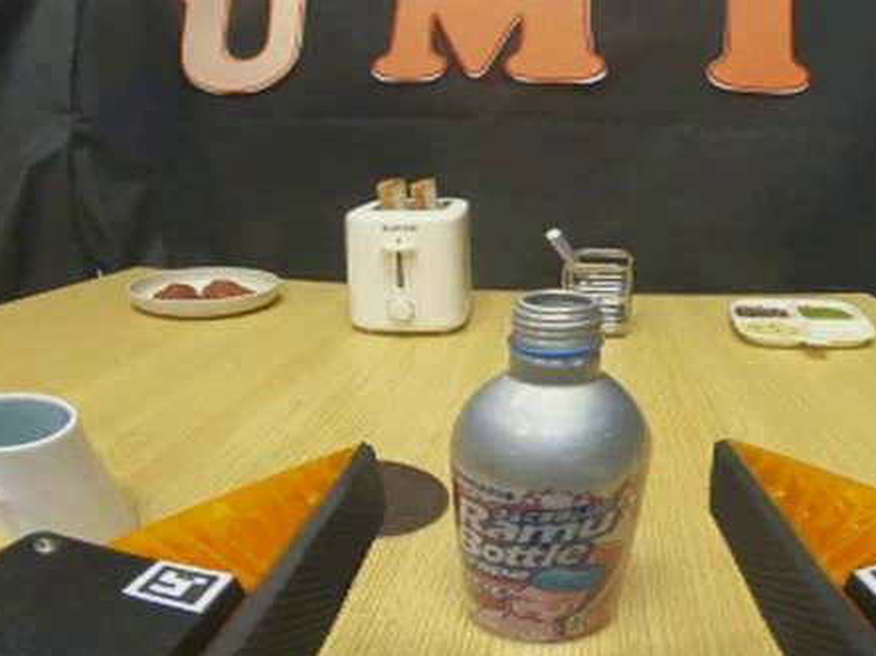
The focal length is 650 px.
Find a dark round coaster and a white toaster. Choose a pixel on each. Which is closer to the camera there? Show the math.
Dark round coaster: pixel (412, 498), depth ≈ 32.1 cm
White toaster: pixel (408, 261), depth ≈ 61.9 cm
Compare the depths: 32.1 < 61.9
Answer: dark round coaster
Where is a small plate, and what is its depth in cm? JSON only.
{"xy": [204, 289], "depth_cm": 73.1}
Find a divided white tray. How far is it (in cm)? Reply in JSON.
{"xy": [803, 323], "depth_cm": 60.6}
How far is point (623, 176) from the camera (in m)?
0.88
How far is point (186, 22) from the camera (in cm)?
92.2
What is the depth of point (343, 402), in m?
0.46
